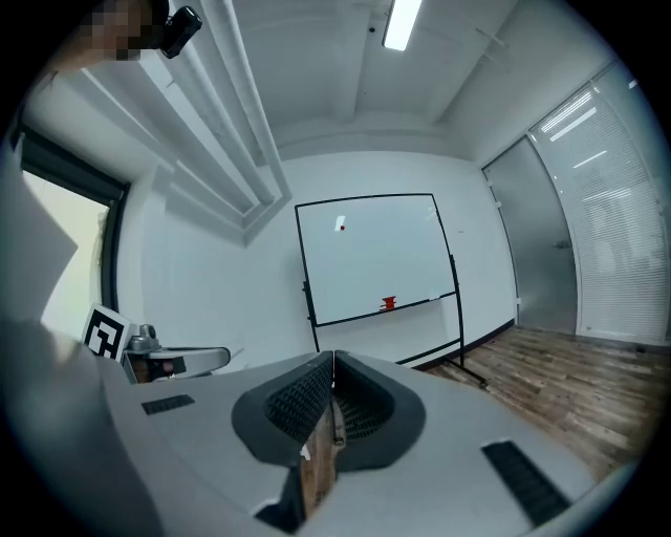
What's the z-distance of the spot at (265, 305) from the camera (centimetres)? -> Roughly 136.2 cm.
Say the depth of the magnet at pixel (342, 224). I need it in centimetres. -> About 113.7 cm from the camera.
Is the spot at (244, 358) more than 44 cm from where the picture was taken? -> yes
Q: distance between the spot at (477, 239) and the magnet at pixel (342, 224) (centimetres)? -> Just about 172.8 cm.
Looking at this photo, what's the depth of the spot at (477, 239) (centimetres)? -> Close to 153.2 cm.
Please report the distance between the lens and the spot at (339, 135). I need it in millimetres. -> Around 1733 mm.
